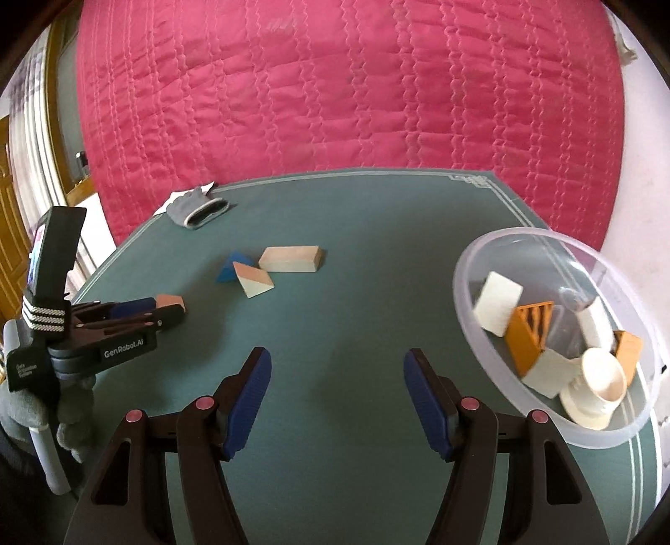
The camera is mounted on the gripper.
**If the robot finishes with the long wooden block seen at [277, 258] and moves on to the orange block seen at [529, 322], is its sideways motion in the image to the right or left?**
Right.

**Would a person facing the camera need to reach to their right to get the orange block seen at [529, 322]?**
No.

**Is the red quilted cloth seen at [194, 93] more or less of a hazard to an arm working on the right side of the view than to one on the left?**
Less.

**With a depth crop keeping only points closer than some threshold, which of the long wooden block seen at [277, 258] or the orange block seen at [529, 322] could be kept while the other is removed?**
The orange block.

